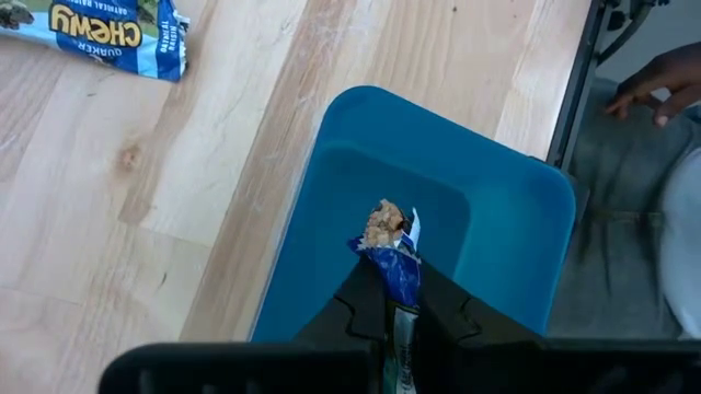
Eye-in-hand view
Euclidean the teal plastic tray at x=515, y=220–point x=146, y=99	0.210m.
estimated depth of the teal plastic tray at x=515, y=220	0.198m.
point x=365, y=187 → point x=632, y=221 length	0.590m.
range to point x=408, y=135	0.183m.
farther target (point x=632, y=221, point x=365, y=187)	Point x=632, y=221.
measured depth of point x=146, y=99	0.185m.
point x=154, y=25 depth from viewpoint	0.175m.
